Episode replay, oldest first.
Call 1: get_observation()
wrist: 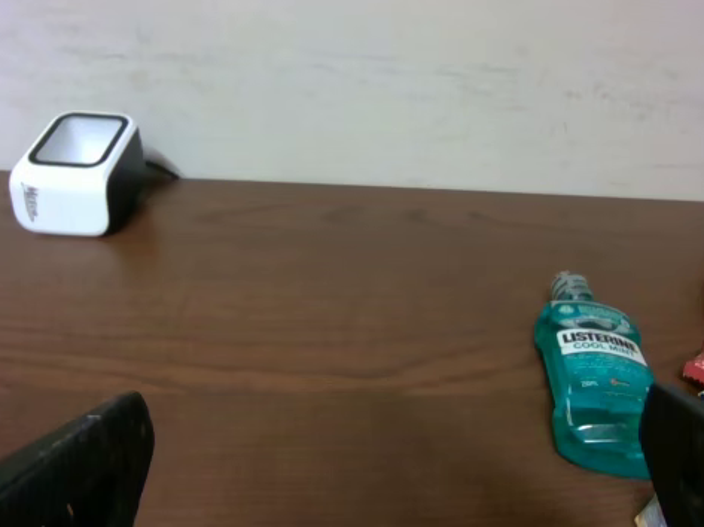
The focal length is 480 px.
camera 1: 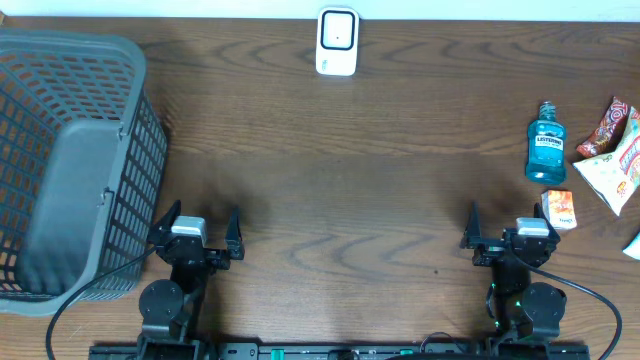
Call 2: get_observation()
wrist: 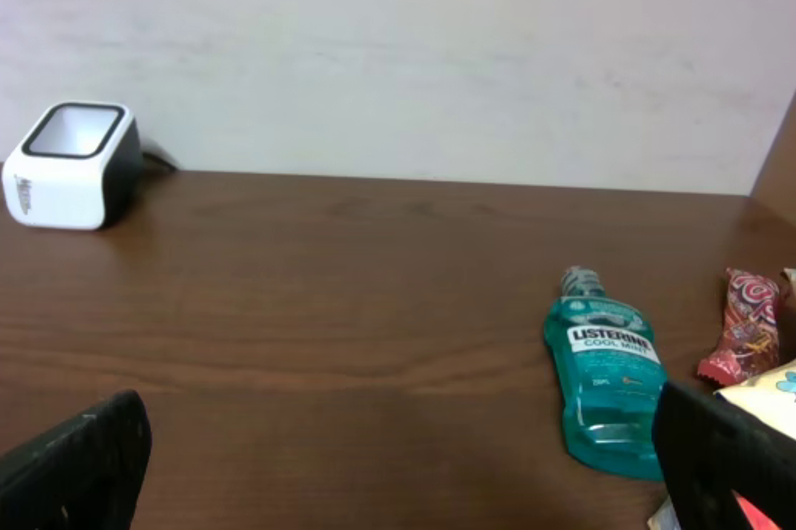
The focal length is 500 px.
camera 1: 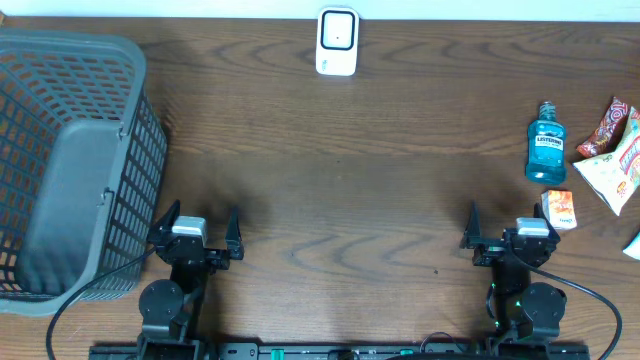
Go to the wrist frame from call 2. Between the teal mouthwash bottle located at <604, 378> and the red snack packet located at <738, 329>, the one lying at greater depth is the red snack packet.
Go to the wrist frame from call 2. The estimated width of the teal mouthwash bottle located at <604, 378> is 3 inches.
